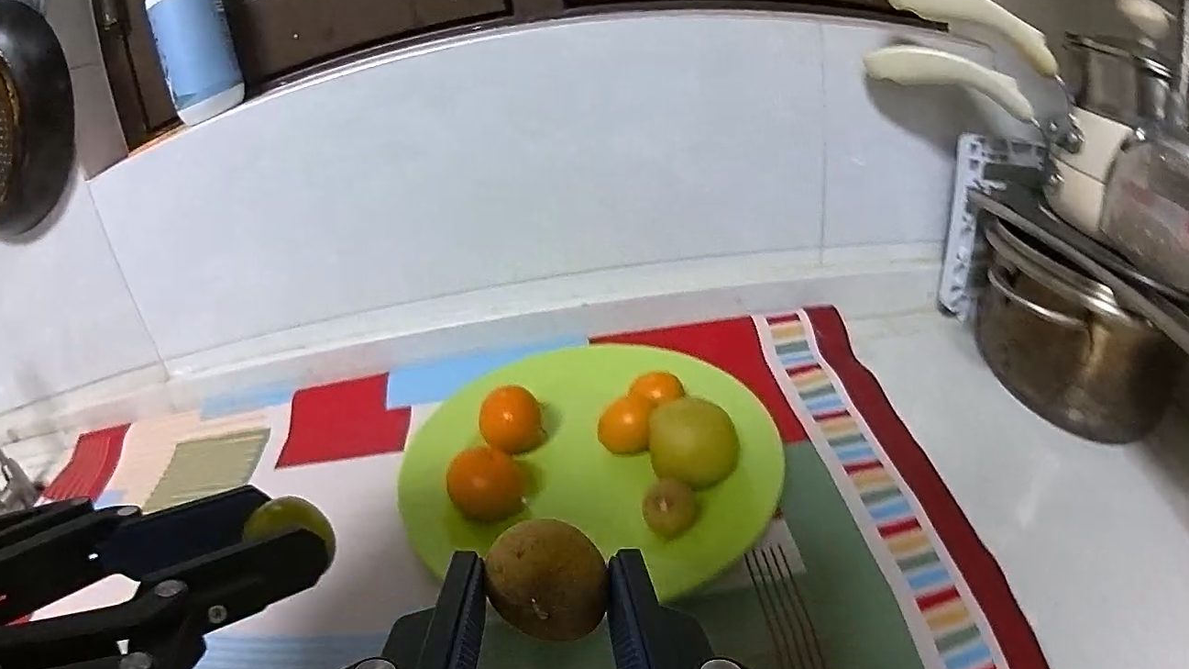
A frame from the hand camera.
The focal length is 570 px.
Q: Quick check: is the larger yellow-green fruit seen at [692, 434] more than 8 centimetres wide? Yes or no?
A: no
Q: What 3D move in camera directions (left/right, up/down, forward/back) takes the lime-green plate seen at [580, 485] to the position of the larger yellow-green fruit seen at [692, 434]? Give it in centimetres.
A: right 5.5 centimetres, up 3.0 centimetres, back 4.0 centimetres
